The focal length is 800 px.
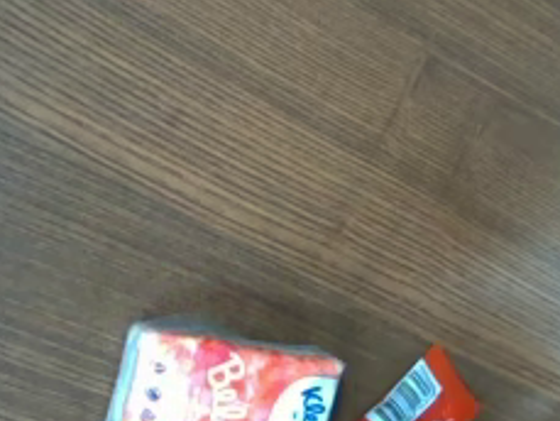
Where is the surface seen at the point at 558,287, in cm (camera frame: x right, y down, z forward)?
(12.2, 3.3, 34.4)

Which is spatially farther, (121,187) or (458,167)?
(458,167)

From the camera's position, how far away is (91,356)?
0.285 metres

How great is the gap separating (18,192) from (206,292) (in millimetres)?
75

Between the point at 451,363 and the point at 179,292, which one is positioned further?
the point at 451,363

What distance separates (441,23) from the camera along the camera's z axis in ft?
1.043

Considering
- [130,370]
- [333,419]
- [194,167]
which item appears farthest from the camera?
[333,419]

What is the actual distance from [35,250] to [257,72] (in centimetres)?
10.1

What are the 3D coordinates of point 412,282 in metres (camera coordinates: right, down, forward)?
(0.053, 0.029, 0.321)

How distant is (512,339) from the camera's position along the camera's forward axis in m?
0.338

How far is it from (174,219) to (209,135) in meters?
0.033

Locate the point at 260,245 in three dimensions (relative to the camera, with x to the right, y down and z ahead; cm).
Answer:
(-0.7, 1.3, 30.1)

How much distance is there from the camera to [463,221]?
1.073 ft

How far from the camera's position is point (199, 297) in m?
0.295

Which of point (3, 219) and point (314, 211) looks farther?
point (314, 211)

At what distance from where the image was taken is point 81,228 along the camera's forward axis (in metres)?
0.280

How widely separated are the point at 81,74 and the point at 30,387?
10.9 cm

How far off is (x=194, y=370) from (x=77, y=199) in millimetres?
72

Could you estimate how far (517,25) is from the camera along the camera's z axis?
1.078 ft

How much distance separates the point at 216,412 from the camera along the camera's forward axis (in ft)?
0.872

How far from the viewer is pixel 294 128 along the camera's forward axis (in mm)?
302

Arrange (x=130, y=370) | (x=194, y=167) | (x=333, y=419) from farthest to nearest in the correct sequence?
(x=333, y=419) > (x=194, y=167) > (x=130, y=370)

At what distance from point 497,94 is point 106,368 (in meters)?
0.189
